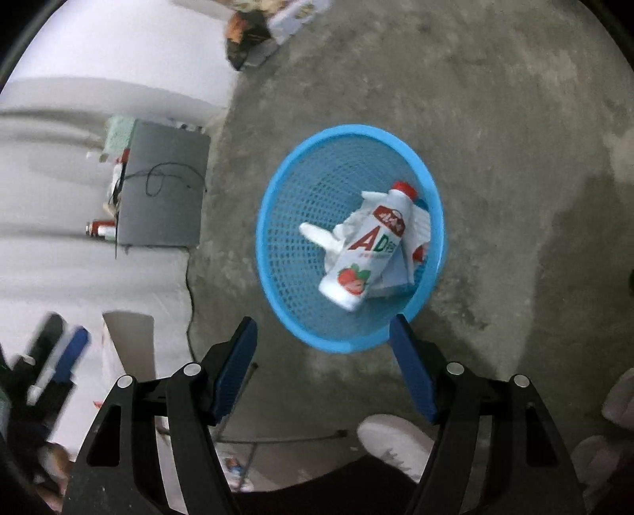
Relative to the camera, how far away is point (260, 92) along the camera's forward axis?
0.782m

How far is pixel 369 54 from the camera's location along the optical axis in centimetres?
47.0

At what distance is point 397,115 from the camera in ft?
1.452

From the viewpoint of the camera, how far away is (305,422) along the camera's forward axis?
2.060 feet

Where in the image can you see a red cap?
(404,191)

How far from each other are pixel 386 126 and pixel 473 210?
0.859 feet

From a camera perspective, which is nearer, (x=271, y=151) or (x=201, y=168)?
(x=271, y=151)

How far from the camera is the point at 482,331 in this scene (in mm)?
353

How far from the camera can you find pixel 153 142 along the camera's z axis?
2.615 ft

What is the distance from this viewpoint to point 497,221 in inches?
13.17

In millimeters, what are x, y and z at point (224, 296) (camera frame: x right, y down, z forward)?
(-392, 141, 905)

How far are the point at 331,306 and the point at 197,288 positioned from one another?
101.3 cm

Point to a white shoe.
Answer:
[392,440]

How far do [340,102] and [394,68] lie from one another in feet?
0.567

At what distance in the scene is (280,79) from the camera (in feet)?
2.307

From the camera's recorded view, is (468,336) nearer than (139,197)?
Yes

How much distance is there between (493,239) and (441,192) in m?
0.128

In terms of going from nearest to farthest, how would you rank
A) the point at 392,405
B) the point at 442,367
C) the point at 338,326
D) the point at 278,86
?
1. the point at 442,367
2. the point at 338,326
3. the point at 392,405
4. the point at 278,86

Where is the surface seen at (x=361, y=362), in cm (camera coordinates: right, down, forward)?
(8.5, 23.0, 51.5)
